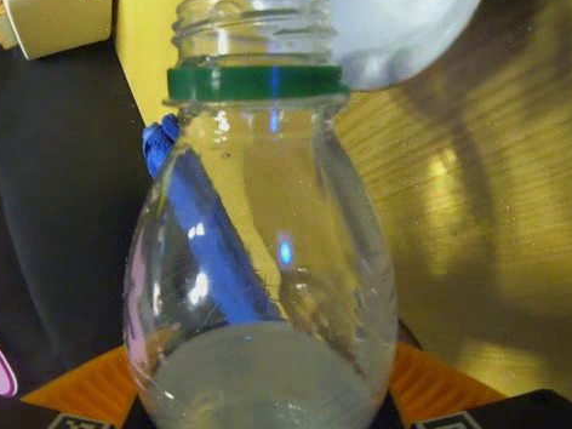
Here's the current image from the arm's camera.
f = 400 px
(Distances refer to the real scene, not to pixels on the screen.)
Between the spot at pixel (552, 353) and the spot at pixel (79, 123), what's the distance?
=> 537 millimetres
I'd like the distance from the camera to the spot at pixel (266, 194).
=> 71 millimetres
Answer this for the image: the spot at pixel (286, 422) closer to the camera than the spot at pixel (552, 353)?
=> yes
In this picture, how far from the camera is the spot at pixel (27, 51)?
=> 412 millimetres
Which is closer: the spot at pixel (372, 304), the spot at pixel (79, 123)?
=> the spot at pixel (372, 304)
Depth of the spot at pixel (44, 121) from the viewer?
=> 420 millimetres
